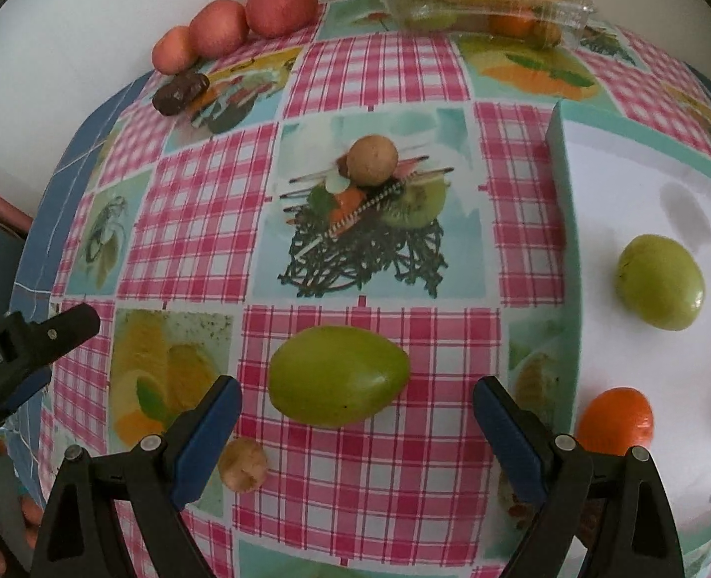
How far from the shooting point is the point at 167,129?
8.66 inches

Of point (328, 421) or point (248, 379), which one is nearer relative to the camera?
point (328, 421)

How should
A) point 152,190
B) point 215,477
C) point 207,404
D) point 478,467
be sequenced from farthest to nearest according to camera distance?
1. point 152,190
2. point 215,477
3. point 478,467
4. point 207,404

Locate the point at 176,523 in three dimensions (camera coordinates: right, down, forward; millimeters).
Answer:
(-36, 47, 40)

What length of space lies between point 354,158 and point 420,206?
0.130 ft

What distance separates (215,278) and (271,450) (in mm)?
97

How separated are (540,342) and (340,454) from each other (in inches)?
3.96

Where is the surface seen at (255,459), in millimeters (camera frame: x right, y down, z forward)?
(-44, 74, 113)

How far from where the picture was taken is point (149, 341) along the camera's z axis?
0.524 feet

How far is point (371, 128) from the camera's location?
162mm

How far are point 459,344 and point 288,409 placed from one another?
0.074 metres

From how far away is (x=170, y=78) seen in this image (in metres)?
0.279

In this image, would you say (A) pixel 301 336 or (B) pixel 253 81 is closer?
(A) pixel 301 336

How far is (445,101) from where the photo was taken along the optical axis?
0.155 meters

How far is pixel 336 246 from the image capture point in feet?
0.486

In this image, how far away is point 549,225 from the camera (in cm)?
12.7

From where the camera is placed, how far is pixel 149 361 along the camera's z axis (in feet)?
0.512

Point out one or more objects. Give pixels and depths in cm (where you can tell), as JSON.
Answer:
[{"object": "green fruit", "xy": [661, 280]}, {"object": "small brown fruit", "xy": [243, 465], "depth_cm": 10.8}, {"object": "white tray", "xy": [621, 192]}, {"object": "clear plastic box", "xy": [486, 13]}]
